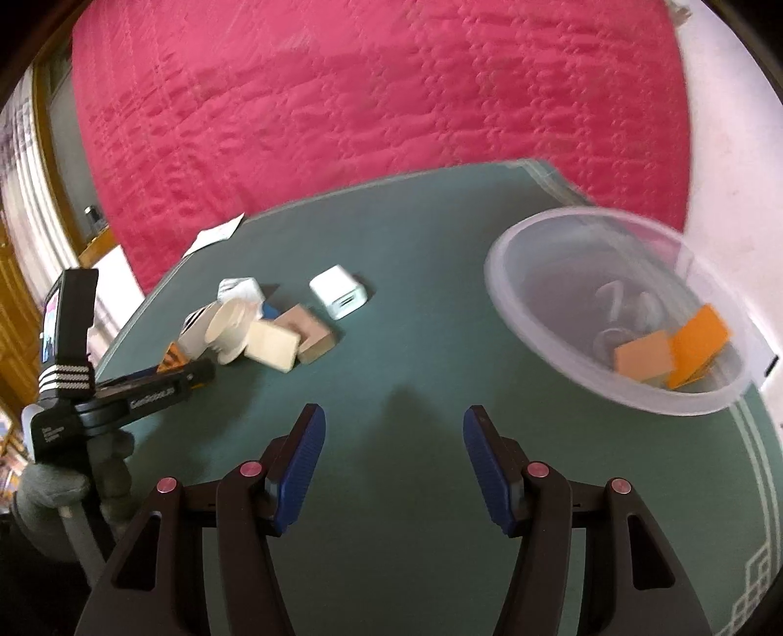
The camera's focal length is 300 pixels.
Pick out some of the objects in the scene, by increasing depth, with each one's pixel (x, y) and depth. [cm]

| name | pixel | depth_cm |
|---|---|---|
| clear plastic bowl | [575, 284] | 20.8 |
| beige block | [271, 344] | 20.9 |
| beige block | [316, 339] | 21.4 |
| white box | [341, 294] | 23.7 |
| white paper | [247, 289] | 28.3 |
| white paper | [222, 232] | 56.8 |

